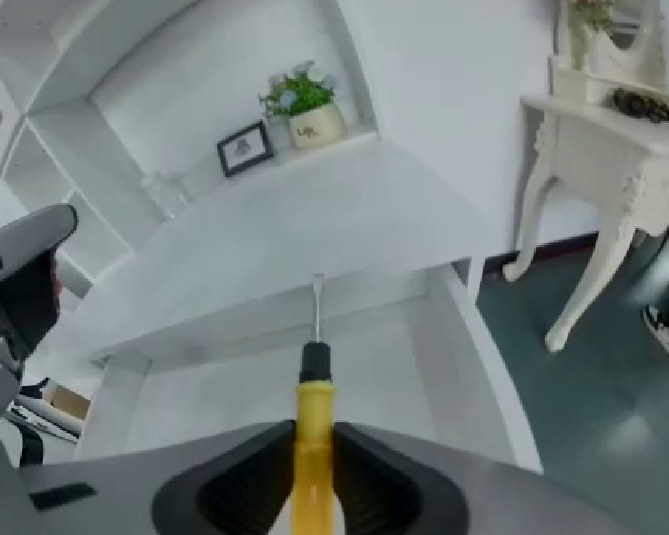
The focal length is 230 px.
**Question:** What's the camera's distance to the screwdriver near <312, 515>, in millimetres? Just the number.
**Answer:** 72

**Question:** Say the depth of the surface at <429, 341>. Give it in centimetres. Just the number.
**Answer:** 25.5

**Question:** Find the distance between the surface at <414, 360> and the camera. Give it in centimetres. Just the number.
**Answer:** 24.4

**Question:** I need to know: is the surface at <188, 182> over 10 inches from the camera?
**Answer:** Yes

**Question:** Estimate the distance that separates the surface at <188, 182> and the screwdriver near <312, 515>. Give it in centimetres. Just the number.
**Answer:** 84.7

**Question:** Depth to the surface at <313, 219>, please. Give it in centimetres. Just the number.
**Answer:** 27.4

